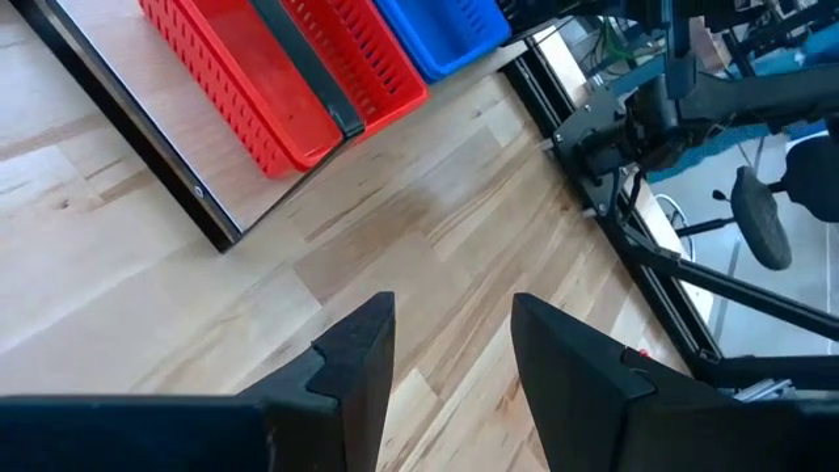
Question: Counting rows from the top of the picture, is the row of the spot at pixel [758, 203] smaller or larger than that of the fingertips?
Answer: The row number is smaller for the spot at pixel [758, 203].

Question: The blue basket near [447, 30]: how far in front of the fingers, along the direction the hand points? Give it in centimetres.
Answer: Still 32.5 cm.

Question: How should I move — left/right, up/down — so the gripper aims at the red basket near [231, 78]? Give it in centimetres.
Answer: 10.7 cm to the left and 6.0 cm up, then it's aligned.

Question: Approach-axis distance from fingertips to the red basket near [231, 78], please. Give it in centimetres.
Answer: Roughly 13.0 cm.

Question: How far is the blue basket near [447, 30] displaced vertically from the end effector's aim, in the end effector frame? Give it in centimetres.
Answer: It's 10.2 cm up.

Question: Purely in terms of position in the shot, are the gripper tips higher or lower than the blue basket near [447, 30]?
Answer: The gripper tips are lower in the shot.

